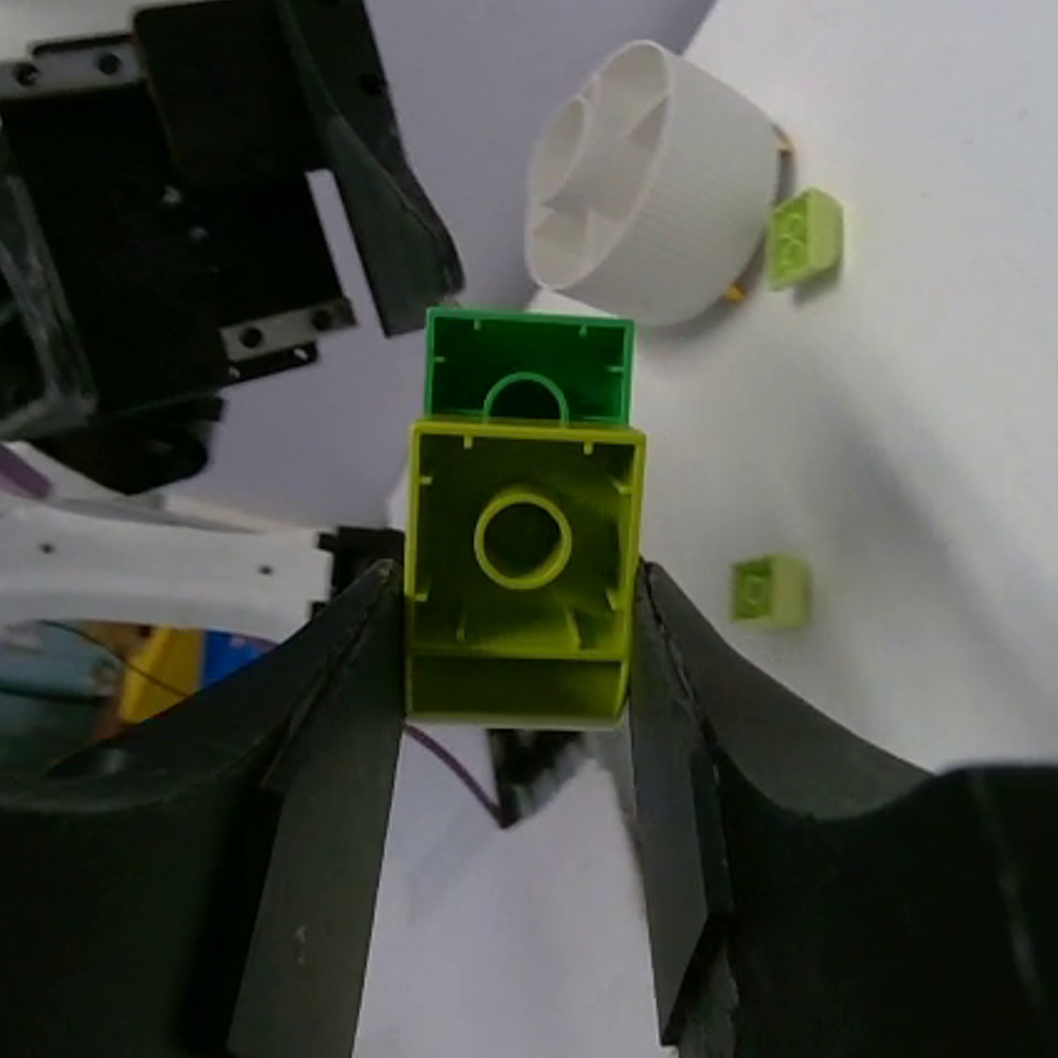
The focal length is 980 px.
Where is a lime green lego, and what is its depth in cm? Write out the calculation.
Pixel: (522, 510)
Endpoints: (408, 569), (632, 579)
Size in pixels = sqrt((632 - 408)**2 + (579 - 569)**2) = 224 px
Actual size ~ 3.2 cm
Depth = focal length * actual size / size in pixels = 980 * 3.2 / 224 = 14.0 cm
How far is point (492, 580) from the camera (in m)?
0.13
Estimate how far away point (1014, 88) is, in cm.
43.3
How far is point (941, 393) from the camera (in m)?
0.42
